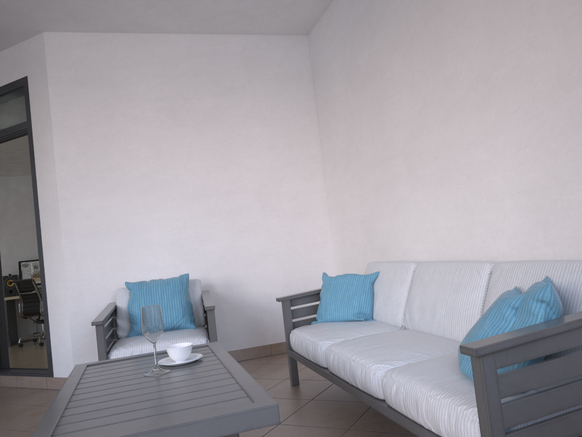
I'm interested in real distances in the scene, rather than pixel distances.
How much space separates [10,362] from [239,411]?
5.90 metres

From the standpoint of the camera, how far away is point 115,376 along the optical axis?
2170 mm

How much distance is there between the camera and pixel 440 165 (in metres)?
2.92

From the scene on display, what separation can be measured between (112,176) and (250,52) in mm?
1669

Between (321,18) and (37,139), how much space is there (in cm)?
262

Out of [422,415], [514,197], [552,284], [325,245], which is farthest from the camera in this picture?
[325,245]

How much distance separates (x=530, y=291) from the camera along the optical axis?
1.64 m

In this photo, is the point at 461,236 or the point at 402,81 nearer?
the point at 461,236

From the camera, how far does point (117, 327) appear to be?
12.6ft

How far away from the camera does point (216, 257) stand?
14.3 feet

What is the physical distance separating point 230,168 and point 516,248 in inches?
106

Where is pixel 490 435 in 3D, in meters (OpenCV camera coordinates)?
(0.56, 0.61, 1.42)

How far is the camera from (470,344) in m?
1.46

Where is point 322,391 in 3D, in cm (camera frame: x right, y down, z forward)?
(20, 110, 321)

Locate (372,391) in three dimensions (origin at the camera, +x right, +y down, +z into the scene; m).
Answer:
(0.35, 0.74, 2.17)

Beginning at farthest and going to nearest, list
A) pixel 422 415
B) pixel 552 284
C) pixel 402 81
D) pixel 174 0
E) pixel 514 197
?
pixel 174 0 > pixel 402 81 > pixel 514 197 > pixel 552 284 > pixel 422 415

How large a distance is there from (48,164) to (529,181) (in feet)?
11.7

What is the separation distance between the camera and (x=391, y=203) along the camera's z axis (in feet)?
11.6

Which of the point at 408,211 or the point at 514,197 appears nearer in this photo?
the point at 514,197

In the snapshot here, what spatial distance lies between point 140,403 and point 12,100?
144 inches

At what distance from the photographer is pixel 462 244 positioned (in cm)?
280

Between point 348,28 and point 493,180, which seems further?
point 348,28

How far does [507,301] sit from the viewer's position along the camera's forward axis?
171cm
